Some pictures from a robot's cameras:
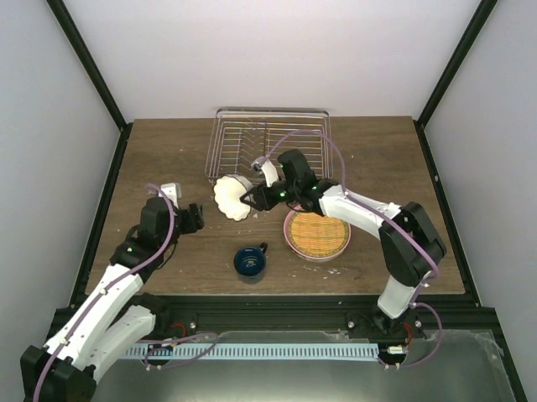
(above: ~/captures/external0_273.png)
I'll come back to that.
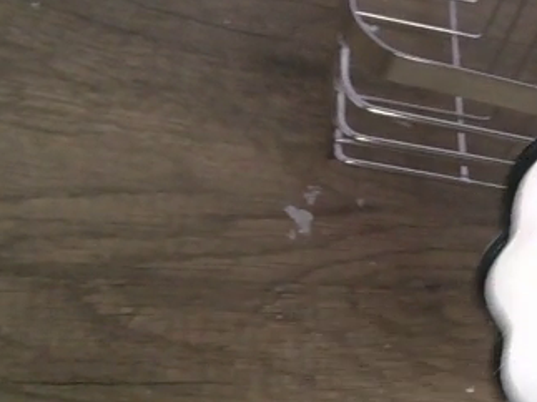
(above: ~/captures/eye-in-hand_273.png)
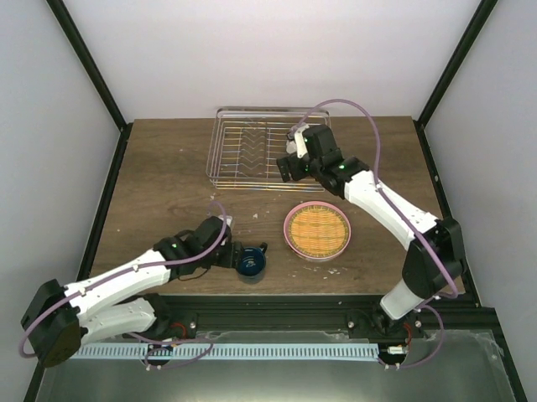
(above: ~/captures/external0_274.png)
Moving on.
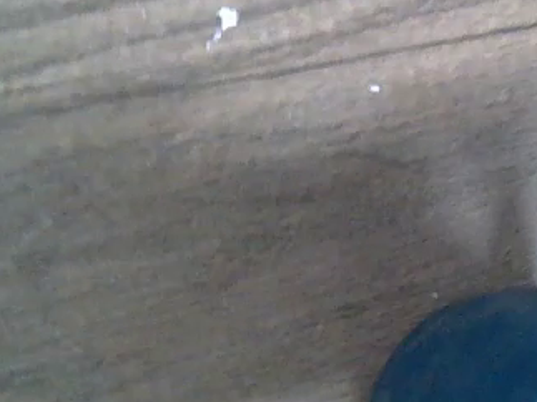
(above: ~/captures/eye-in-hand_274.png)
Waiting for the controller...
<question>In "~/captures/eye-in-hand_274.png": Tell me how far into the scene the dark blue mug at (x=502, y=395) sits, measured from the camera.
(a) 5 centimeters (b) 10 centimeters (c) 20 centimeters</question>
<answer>(b)</answer>
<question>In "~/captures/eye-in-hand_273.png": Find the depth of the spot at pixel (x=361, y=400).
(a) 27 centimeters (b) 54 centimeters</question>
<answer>(a)</answer>
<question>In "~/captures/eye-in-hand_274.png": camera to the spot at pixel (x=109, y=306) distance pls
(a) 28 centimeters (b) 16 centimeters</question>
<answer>(b)</answer>
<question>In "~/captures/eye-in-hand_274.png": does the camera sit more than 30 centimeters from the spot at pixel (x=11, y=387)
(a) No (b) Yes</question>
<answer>(a)</answer>
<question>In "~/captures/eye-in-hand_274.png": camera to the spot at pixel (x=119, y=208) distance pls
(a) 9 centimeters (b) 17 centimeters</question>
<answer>(b)</answer>
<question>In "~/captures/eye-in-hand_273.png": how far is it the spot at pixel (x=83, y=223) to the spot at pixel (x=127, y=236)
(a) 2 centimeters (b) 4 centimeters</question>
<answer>(a)</answer>
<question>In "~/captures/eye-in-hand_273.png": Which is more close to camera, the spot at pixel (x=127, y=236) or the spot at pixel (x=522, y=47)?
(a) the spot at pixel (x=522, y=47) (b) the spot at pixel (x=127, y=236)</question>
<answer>(b)</answer>
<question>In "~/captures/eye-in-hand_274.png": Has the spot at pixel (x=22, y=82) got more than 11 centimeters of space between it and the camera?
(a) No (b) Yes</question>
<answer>(b)</answer>
